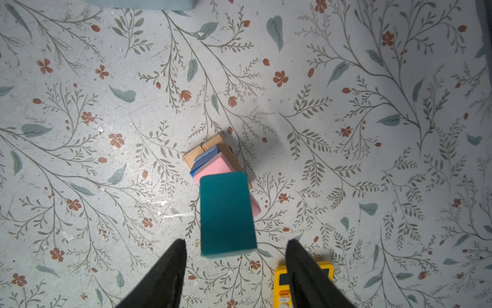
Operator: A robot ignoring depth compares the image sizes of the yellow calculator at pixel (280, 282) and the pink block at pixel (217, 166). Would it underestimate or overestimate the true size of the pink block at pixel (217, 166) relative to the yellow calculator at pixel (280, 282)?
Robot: overestimate
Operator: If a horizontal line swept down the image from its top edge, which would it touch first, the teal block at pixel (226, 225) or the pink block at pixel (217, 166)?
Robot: the pink block
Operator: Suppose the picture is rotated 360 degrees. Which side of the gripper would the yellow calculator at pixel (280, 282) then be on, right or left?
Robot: right
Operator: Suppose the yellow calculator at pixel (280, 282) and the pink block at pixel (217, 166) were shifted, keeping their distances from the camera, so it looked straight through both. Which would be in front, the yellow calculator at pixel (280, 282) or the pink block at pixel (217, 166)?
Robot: the pink block
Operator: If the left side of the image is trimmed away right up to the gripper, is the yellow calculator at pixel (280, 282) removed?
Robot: no
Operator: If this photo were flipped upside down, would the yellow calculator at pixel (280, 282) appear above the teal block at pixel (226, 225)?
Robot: yes
